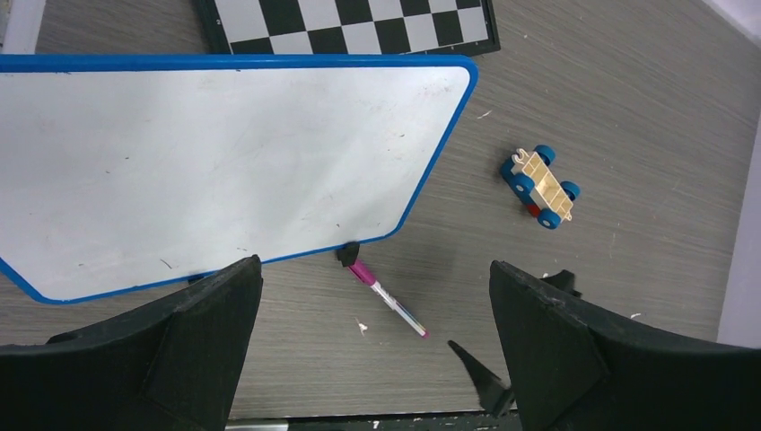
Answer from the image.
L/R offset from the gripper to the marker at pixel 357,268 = 2.1 cm left
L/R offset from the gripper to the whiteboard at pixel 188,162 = 10.9 cm left
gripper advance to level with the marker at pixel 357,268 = 14.0 cm
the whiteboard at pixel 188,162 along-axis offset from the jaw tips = 8.7 cm
